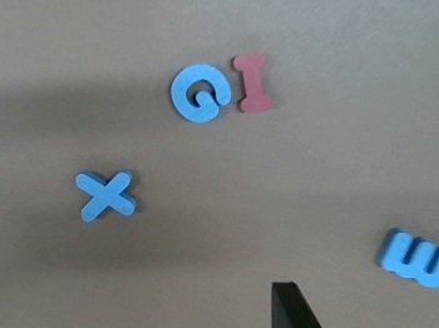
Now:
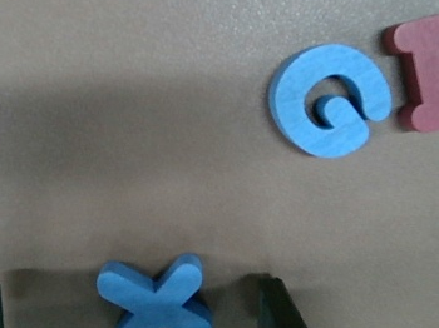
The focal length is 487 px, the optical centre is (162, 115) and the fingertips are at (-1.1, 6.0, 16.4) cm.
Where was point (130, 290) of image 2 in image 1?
[92, 184]
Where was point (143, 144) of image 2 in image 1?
[104, 111]
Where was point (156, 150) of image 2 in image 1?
[110, 114]
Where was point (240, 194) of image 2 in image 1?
[153, 139]
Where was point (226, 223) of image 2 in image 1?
[145, 154]
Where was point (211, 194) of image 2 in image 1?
[138, 138]
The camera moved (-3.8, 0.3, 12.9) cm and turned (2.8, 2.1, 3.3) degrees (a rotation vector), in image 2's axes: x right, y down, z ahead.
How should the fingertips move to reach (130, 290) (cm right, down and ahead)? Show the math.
In image 1: (92, 184)
Lens distortion: small
With the camera's turn undone = (92, 184) rotated by (-2.8, -2.1, -3.3) degrees = (78, 213)
Disparity in y = 213 - 290 = -77 px
Pixels from centre = 213 - 115 = 98 px
Depth = (focal length * move down - pixels from centre * move ahead) / disparity = (487 * 0.3 - 98 * 12.9) / (-77) = (146.1 - 1264.2) / (-77) = -1118.1 / (-77) = 14.5 cm
Right of the camera = (x - centre x) * depth / focal length = (130 - 162) * 14.5 / 487 = -1.0 cm
Down from the camera = (y - centre y) * depth / focal length = (290 - 115) * 14.5 / 487 = 5.2 cm
Offset = (right, down, depth) - fingertips = (-1.0, 5.2, 14.5) - (-1.1, 6.0, 16.4) = (0.1, -0.8, -1.9) cm
Would the fingertips close on that exact spot? maybe
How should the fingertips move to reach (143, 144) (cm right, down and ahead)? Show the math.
In image 1: (104, 111)
Lens distortion: small
With the camera's turn undone = (104, 111) rotated by (-2.8, -2.1, -3.3) degrees = (86, 139)
Disparity in x = 86 - 143 = -57 px
Pixels from centre = 86 - 162 = -76 px
Depth = (focal length * move right - pixels from centre * move ahead) / disparity = (487 * (-3.8) - (-76) * 12.9) / (-57) = (-1850.6 - (-980.4)) / (-57) = -870.2 / (-57) = 15.3 cm
Right of the camera = (x - centre x) * depth / focal length = (143 - 162) * 15.3 / 487 = -0.6 cm
Down from the camera = (y - centre y) * depth / focal length = (144 - 115) * 15.3 / 487 = 0.9 cm
Offset = (right, down, depth) - fingertips = (-0.6, 0.9, 15.3) - (-1.1, 6.0, 16.4) = (0.5, -5.1, -1.1) cm
Would the fingertips close on that exact spot? no
